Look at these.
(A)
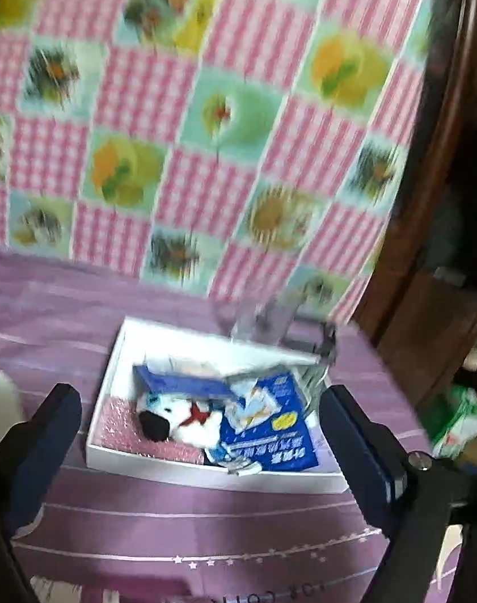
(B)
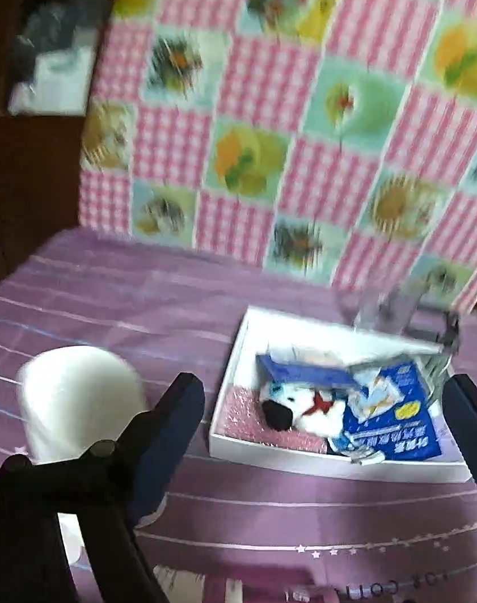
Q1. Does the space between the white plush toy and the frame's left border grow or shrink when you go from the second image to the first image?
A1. shrink

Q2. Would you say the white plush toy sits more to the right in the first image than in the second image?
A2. no

